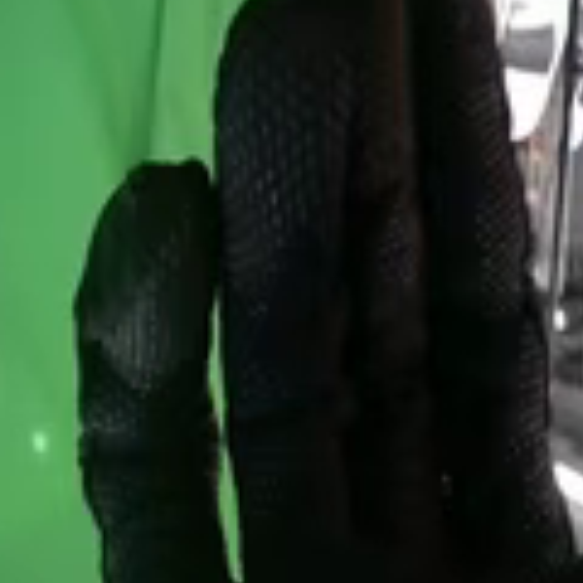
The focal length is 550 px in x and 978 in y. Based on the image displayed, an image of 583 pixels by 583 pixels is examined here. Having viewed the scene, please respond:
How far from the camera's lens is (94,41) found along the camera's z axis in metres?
1.140

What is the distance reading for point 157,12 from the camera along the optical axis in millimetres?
1194

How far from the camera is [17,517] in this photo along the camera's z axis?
1.162 m

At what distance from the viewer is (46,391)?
3.839 ft

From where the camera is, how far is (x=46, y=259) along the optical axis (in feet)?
3.742

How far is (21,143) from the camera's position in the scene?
109.2 cm

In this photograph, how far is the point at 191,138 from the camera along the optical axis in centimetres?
126.6

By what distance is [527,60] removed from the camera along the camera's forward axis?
88.76 inches
